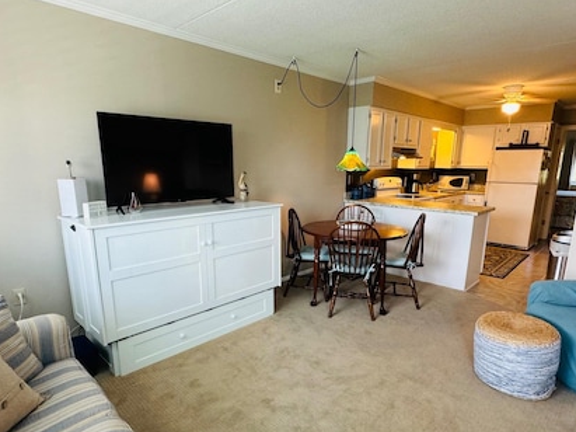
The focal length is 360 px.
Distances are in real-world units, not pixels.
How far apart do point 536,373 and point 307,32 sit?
116 inches

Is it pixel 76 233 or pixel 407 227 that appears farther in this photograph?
pixel 407 227

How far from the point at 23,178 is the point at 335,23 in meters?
2.52

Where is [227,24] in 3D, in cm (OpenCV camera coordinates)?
(-47, -149, 293)

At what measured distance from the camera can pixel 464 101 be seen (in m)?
6.08

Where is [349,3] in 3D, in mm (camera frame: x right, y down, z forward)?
(418, -1420, 2529)

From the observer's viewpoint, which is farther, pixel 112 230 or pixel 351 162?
pixel 351 162

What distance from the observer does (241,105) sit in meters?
3.61

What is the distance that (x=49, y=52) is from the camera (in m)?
2.49

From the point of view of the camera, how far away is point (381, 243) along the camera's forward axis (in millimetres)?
3251

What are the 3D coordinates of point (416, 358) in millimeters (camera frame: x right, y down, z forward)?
(958, 1064, 2552)

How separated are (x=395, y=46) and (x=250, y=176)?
1.83 m

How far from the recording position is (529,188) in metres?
5.74

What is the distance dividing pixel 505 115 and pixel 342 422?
20.1 ft

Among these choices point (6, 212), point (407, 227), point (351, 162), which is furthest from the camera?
point (407, 227)

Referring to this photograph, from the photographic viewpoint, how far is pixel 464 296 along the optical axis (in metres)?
3.79

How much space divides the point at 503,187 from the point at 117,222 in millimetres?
6047

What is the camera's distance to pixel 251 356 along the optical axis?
8.46ft

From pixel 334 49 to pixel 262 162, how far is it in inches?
50.1

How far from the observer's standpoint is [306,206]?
14.5 feet

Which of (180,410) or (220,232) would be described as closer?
(180,410)

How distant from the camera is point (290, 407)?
202cm

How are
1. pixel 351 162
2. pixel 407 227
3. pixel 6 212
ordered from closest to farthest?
pixel 6 212 → pixel 351 162 → pixel 407 227
